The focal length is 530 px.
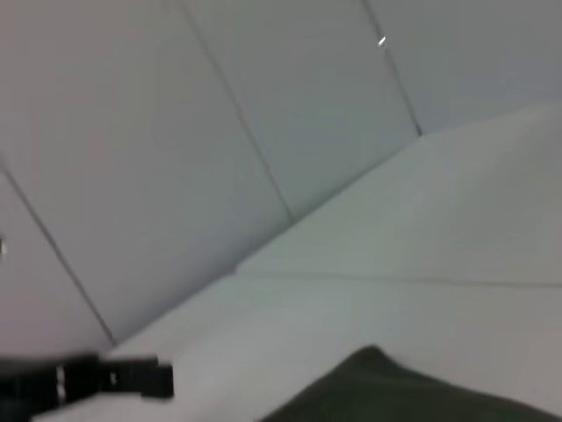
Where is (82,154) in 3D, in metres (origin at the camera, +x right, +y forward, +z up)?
(-0.322, 0.848, 0.091)

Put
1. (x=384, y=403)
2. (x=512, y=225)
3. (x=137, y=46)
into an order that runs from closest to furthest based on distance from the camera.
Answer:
(x=384, y=403) < (x=512, y=225) < (x=137, y=46)

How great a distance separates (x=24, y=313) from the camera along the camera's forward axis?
0.79 m

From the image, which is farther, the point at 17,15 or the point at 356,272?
the point at 17,15

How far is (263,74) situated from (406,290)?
616mm

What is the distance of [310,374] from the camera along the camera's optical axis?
48.4cm

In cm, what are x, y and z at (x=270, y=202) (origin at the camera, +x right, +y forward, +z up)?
(-3.1, 103.8, 1.8)

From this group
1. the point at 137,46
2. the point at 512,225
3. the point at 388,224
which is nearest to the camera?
the point at 512,225

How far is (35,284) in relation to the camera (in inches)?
31.57

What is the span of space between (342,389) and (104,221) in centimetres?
55.7

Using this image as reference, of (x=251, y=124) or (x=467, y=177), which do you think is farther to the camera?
(x=251, y=124)

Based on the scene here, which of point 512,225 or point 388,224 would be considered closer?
point 512,225

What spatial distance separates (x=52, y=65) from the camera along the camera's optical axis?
83.1 cm

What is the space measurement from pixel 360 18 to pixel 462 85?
0.27m

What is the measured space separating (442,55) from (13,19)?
0.80 m

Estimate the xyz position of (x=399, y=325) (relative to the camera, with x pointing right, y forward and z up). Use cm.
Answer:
(10.6, 50.0, -10.7)

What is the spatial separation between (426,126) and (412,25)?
0.756ft

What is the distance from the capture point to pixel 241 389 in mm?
519

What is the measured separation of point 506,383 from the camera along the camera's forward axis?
0.37 metres

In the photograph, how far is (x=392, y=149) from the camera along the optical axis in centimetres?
121.9

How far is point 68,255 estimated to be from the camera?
83.0cm

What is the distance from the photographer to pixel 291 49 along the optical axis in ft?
3.53

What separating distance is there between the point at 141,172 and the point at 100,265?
0.548 ft
